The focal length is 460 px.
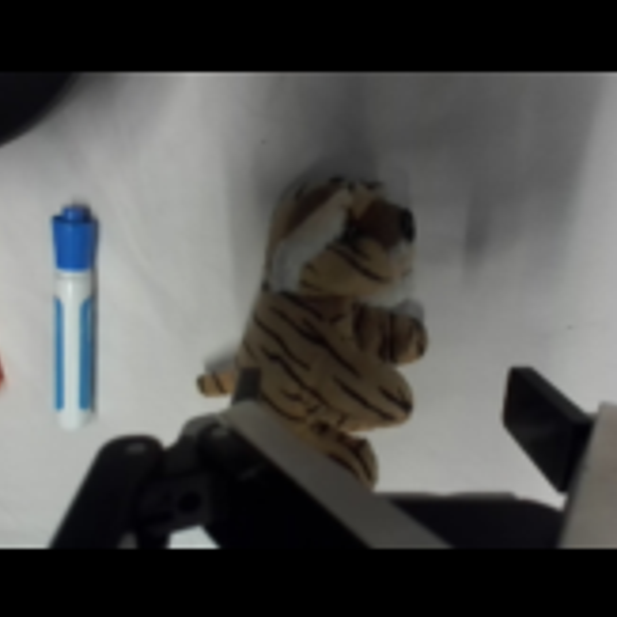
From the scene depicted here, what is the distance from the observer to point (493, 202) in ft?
0.691

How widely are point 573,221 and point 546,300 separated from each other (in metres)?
0.039

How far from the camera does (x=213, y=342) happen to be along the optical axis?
0.238m

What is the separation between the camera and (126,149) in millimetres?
204

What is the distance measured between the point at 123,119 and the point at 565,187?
19.8 centimetres

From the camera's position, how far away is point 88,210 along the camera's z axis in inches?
8.41

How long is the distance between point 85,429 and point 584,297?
276 mm

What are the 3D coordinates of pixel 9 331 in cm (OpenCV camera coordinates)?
(-15.9, 1.2, 23.8)

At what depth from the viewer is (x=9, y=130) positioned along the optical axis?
0.150m

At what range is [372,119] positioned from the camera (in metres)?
0.199

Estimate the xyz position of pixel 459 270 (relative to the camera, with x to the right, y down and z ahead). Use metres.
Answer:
(0.072, -0.018, 0.222)

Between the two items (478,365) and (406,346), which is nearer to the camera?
(406,346)

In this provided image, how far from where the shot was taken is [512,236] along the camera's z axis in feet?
0.710

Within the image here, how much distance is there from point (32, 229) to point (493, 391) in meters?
0.248

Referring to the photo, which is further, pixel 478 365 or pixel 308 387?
pixel 478 365

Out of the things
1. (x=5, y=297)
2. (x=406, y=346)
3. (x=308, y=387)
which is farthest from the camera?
(x=5, y=297)

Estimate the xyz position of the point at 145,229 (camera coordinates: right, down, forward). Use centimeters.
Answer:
(-7.8, -3.8, 21.7)

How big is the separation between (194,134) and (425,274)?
4.90 inches

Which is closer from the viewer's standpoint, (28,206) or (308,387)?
(308,387)

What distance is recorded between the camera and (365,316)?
0.183m

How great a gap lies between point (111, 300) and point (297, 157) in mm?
117

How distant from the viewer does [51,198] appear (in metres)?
0.212

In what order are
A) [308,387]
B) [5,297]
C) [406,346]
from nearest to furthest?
[308,387], [406,346], [5,297]
